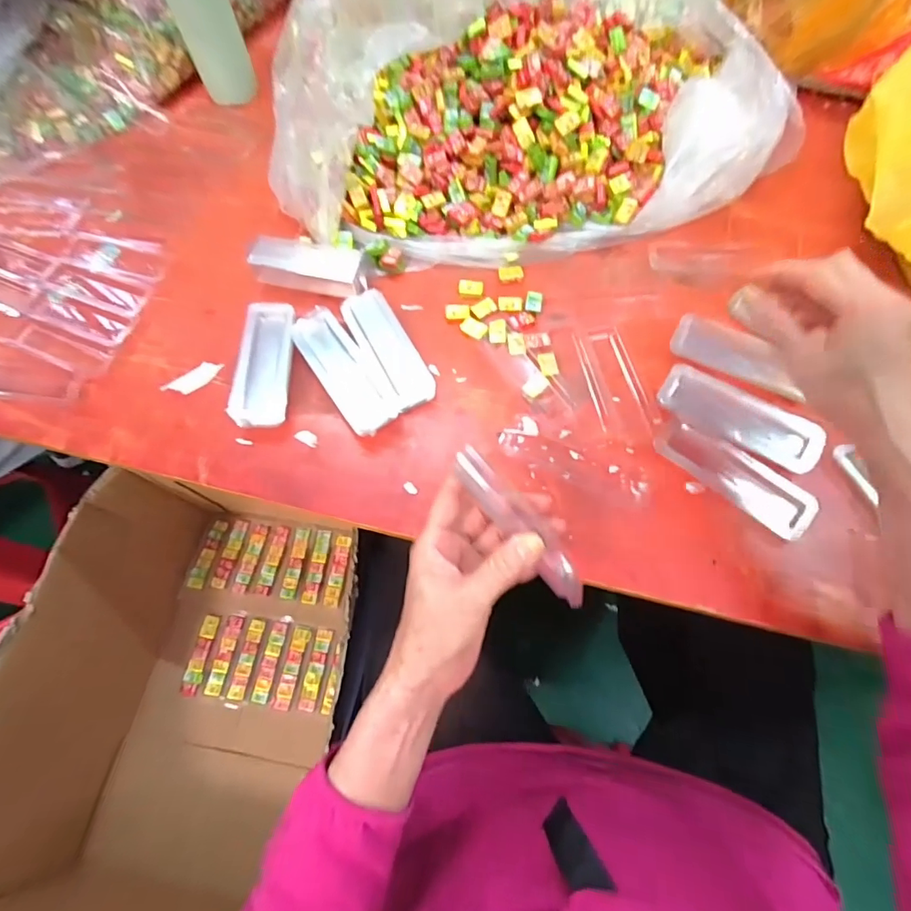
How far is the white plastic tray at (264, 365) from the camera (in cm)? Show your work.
Edges: (267, 302), (255, 428)
Actual size: about 12.8 cm
Size in pixels = sqrt((267 - 255)^2 + (428 - 302)^2) = 127 px
Focal length: about 490 px
Distance = focal length * actual size / size in pixels = 490 * 12.8 / 127 = 49.4 cm
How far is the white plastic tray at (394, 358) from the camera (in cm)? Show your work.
Edges: (356, 295), (423, 404)
Actual size: about 13.0 cm
Size in pixels = sqrt((423 - 356)^2 + (404 - 295)^2) = 128 px
Distance = focal length * actual size / size in pixels = 490 * 13.0 / 128 = 49.8 cm
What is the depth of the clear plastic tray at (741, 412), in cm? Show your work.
Edges: (662, 384), (821, 456)
Actual size: about 15.7 cm
Size in pixels = sqrt((821 - 662)^2 + (456 - 384)^2) = 175 px
Distance = focal length * actual size / size in pixels = 490 * 15.7 / 175 = 44.0 cm
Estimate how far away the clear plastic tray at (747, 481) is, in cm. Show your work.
Edges: (663, 428), (810, 526)
Actual size: about 15.7 cm
Size in pixels = sqrt((810 - 663)^2 + (526 - 428)^2) = 177 px
Distance = focal length * actual size / size in pixels = 490 * 15.7 / 177 = 43.5 cm
